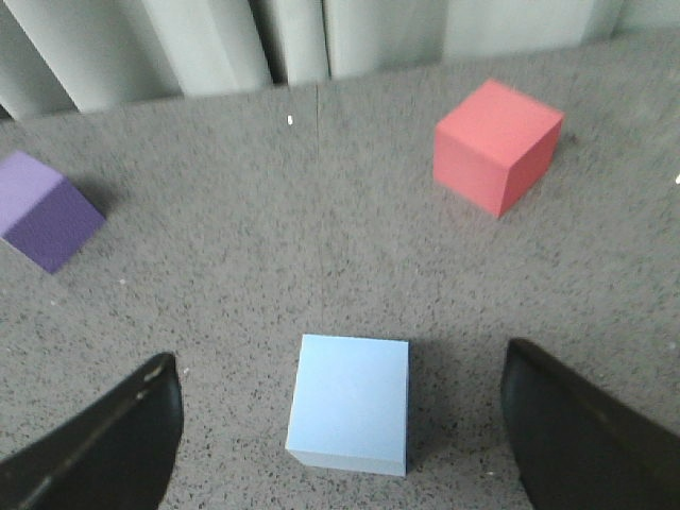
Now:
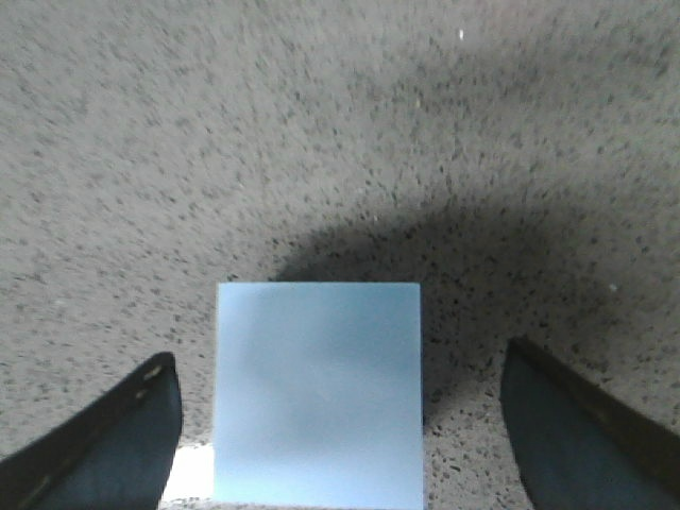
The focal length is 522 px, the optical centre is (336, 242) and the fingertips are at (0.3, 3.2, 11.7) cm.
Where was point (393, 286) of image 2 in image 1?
[393, 342]
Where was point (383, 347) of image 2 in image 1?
[387, 373]
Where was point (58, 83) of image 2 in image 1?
[212, 245]
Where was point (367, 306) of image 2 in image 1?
[379, 351]
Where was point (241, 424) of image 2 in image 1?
[306, 410]
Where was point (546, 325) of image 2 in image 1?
[490, 404]
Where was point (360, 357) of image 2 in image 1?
[374, 377]
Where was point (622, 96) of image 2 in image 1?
[533, 276]
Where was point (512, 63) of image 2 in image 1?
[470, 254]
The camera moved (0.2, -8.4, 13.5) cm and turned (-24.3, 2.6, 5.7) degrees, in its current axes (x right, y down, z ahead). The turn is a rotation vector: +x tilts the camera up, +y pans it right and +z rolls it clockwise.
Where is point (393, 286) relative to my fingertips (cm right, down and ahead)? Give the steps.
Match in image 1: (393, 342)
Lens distortion: small
With the camera's turn undone = (393, 342) rotated by (24.3, -2.6, -5.7) degrees = (368, 112)
Shift in y = 112 - 286 = -174 px
Pixels from centre = 112 - 242 = -130 px
Depth = (focal length * move down - pixels from centre * move ahead) / shift = (522 * (-8.4) - (-130) * 13.5) / (-174) = (-4384.8 - (-1755)) / (-174) = -2629.8 / (-174) = 15.1 cm
Right of the camera = (x - centre x) * depth / focal length = (393 - 336) * 15.1 / 522 = 1.6 cm
Down from the camera = (y - centre y) * depth / focal length = (286 - 242) * 15.1 / 522 = 1.3 cm
From the fingertips = (right, down, depth) - fingertips = (1.6, 1.3, 15.1) - (0.3, 3.2, 11.7) = (1.3, -1.9, 3.4) cm
Would closing now pinch that exact spot? no
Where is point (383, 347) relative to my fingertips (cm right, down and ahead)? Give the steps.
Match in image 1: (387, 373)
Lens distortion: small
With the camera's turn undone = (387, 373) rotated by (24.3, -2.6, -5.7) degrees = (364, 144)
Shift in y = 144 - 347 = -203 px
Pixels from centre = 144 - 242 = -98 px
Depth = (focal length * move down - pixels from centre * move ahead) / shift = (522 * (-8.4) - (-98) * 13.5) / (-203) = (-4384.8 - (-1323)) / (-203) = -3061.8 / (-203) = 15.1 cm
Right of the camera = (x - centre x) * depth / focal length = (383 - 336) * 15.1 / 522 = 1.4 cm
Down from the camera = (y - centre y) * depth / focal length = (347 - 242) * 15.1 / 522 = 3.0 cm
From the fingertips = (right, down, depth) - fingertips = (1.4, 3.0, 15.1) - (0.3, 3.2, 11.7) = (1.1, -0.2, 3.4) cm
Would closing now pinch that exact spot? no
